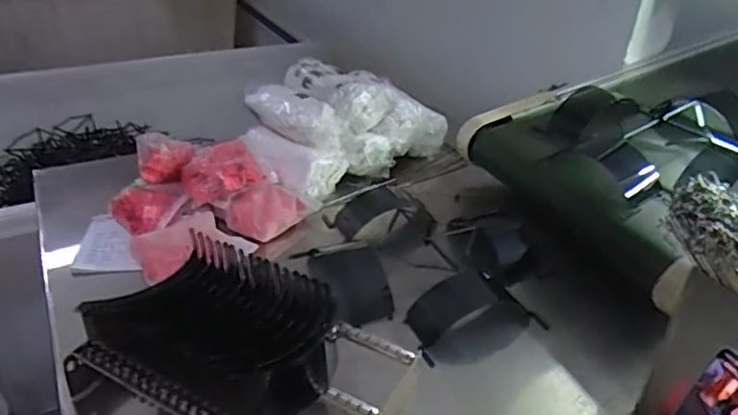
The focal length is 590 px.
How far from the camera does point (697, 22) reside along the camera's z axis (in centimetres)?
111.6

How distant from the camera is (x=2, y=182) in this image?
4.831ft

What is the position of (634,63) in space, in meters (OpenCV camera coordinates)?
(0.515, -0.278, 1.137)

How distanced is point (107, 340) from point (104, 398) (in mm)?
85

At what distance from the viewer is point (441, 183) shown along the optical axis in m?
1.077

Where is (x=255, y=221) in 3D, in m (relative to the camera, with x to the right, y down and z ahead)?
(-0.170, 0.021, 0.878)

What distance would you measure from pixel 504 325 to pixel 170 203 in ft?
1.693

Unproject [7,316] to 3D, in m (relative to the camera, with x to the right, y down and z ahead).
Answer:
(-0.747, 0.225, 1.213)

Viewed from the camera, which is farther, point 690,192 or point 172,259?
point 172,259

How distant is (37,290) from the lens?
1169 millimetres

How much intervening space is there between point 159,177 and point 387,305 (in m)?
0.399

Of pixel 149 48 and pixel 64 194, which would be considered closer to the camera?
pixel 64 194

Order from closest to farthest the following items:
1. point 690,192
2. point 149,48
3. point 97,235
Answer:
point 690,192
point 97,235
point 149,48

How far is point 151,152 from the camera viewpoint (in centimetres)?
87.7

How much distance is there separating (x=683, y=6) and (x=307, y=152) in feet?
2.503

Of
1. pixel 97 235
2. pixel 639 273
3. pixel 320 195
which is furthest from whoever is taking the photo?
pixel 320 195

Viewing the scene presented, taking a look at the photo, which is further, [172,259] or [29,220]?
[29,220]

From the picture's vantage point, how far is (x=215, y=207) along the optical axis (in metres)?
0.872

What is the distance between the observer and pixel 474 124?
1008 millimetres

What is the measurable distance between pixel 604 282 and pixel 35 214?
0.946m

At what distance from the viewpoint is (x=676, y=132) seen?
87.4cm

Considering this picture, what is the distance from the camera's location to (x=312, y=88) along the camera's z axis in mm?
1000

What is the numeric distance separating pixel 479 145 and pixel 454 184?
0.090m
